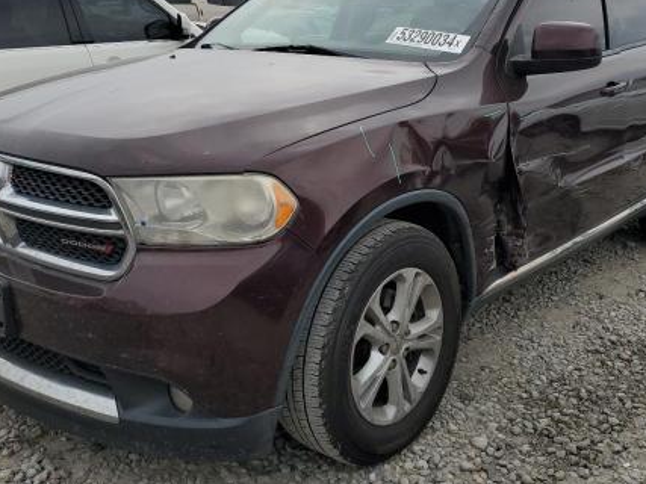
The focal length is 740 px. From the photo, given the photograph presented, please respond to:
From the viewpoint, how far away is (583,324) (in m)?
3.61

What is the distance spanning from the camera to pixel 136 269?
1.95 m

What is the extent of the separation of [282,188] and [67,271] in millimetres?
637

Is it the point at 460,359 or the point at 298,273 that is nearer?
the point at 298,273

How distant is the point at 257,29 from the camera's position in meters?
3.41

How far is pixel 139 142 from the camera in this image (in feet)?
6.51

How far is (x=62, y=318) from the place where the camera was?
205 cm

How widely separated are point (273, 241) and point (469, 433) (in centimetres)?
121

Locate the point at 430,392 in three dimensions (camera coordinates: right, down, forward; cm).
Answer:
(37, 52, 259)

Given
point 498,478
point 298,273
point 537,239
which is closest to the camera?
point 298,273

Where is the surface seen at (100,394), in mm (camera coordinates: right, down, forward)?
(-617, 420, 2095)

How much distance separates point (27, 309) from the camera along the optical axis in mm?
2125

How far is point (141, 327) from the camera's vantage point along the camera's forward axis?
1.94 meters

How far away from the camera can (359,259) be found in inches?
85.6

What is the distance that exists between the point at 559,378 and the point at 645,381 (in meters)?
0.35

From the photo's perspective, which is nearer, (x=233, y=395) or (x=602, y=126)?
(x=233, y=395)

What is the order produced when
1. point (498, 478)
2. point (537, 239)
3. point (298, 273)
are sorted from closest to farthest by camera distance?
point (298, 273) → point (498, 478) → point (537, 239)

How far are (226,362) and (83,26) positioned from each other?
468cm

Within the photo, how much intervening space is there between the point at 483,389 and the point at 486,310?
0.78 m

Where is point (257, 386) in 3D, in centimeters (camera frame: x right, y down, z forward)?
(-18, 39, 203)

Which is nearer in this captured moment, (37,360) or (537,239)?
(37,360)

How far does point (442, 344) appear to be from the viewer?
2573 millimetres

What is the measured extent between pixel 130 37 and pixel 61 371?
4.52m
